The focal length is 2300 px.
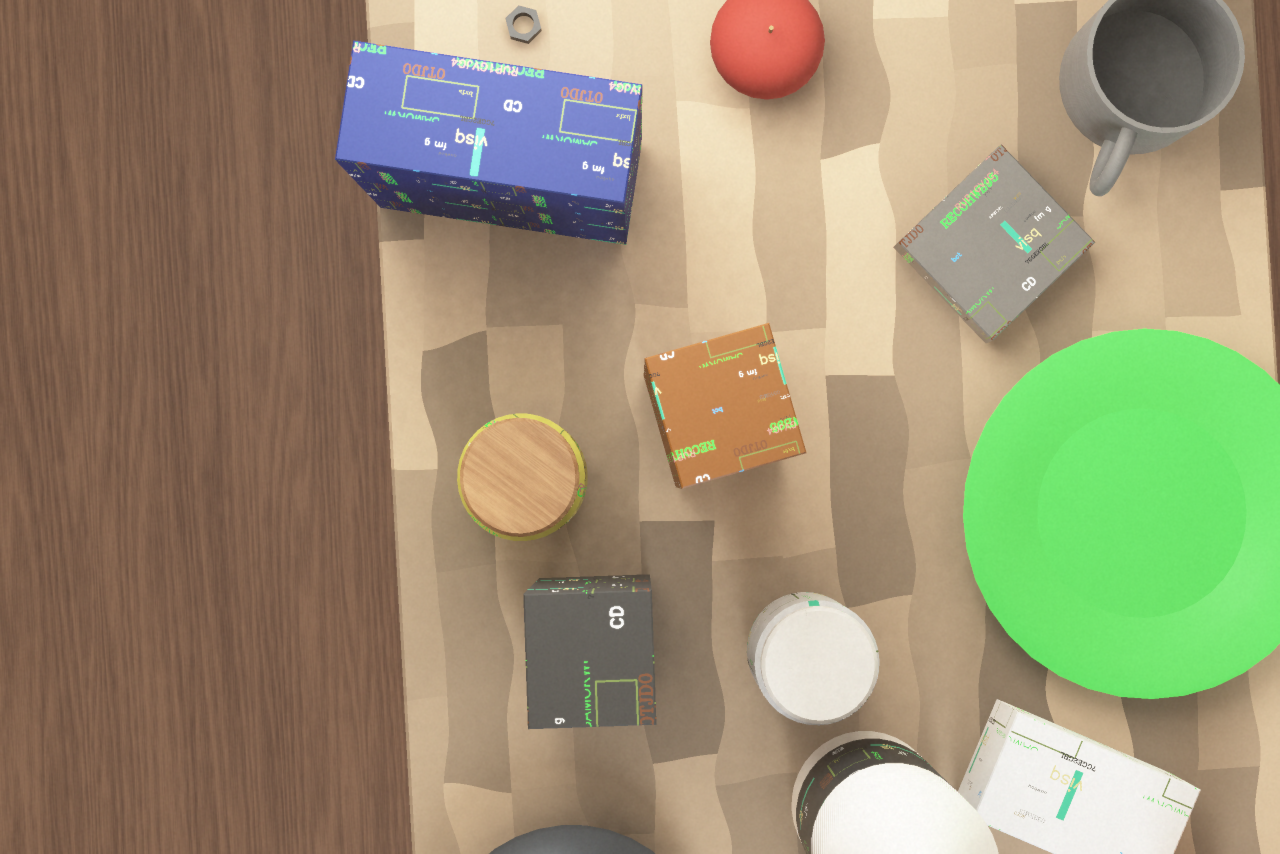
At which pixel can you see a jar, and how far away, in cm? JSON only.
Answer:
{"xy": [522, 477], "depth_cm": 127.4}

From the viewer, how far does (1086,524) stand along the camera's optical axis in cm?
137.0

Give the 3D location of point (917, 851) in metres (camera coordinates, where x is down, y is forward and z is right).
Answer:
(0.201, 1.089, 0.132)

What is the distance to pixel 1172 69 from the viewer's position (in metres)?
1.376

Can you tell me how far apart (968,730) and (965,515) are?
0.427 ft

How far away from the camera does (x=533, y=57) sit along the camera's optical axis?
1379 mm

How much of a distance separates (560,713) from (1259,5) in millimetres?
1147

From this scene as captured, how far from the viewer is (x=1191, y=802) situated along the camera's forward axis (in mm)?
1294

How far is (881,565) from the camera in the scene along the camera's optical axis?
1373mm

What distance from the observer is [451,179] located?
1178 mm

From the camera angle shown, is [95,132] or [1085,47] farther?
[95,132]

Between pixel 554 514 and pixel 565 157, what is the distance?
214mm

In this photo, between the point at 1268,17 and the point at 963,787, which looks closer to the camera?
the point at 963,787

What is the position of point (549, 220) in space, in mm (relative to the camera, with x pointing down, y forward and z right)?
(-117, 1304, -51)

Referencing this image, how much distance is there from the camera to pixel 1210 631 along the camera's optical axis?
1362mm

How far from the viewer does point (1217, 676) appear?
135.2 centimetres

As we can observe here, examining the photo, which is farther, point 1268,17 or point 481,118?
point 1268,17

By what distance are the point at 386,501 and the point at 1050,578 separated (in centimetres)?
79.4
